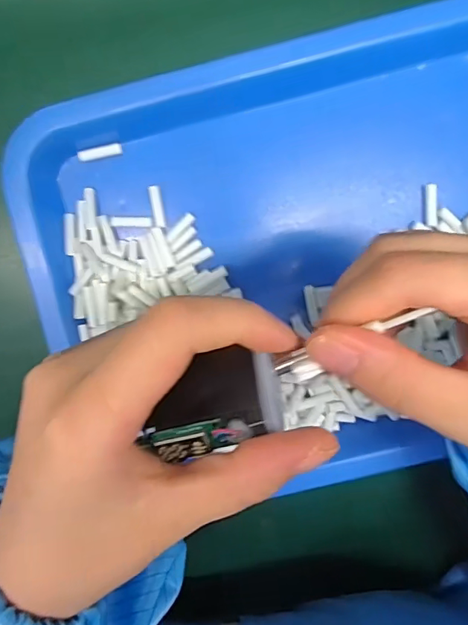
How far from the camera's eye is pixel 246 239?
267 millimetres

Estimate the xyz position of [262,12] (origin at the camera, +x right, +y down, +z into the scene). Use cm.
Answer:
(1.6, -16.7, 26.1)

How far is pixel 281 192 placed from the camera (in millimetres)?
265

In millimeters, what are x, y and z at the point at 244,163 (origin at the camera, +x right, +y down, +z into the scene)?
(6, -82, 260)

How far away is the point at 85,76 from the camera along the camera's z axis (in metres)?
0.261

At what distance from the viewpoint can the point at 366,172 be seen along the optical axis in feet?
0.871

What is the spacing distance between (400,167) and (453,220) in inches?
1.59

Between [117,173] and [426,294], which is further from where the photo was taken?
[117,173]

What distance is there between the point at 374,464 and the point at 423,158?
0.167 meters

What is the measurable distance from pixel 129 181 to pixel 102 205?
20 mm

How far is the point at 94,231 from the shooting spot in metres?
0.253

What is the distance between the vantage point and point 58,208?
0.249 metres

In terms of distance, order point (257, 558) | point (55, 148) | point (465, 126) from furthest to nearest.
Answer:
point (257, 558) → point (465, 126) → point (55, 148)

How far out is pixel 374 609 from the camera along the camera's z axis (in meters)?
0.269

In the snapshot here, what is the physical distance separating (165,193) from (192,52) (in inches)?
3.39

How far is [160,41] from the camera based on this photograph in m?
0.261

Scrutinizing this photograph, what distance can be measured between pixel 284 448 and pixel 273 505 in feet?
0.643

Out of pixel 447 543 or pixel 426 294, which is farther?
pixel 447 543

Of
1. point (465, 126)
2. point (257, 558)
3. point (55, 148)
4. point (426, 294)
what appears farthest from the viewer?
point (257, 558)

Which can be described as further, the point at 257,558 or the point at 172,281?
the point at 257,558

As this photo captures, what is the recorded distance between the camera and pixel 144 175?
0.254m

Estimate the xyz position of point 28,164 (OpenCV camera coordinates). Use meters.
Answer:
(-0.101, -0.073, 0.225)

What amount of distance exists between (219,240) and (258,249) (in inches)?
0.88
